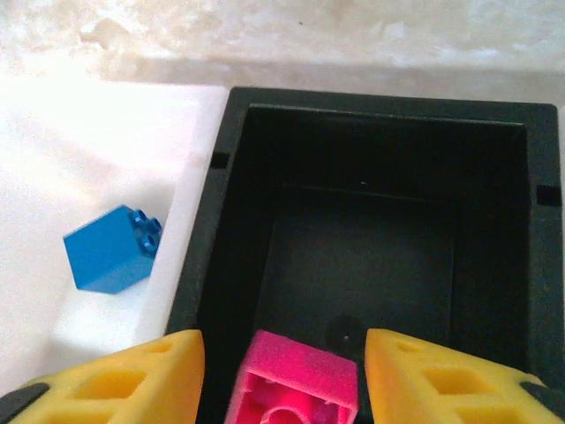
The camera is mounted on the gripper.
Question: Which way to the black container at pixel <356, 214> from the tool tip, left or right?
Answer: right

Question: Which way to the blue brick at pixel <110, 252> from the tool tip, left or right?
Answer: left

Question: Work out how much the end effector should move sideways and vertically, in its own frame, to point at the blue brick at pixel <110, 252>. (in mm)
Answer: left: 90 / down: 23

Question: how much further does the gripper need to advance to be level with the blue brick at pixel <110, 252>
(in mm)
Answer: 86

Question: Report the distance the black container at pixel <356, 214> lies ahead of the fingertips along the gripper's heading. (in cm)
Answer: 10.8

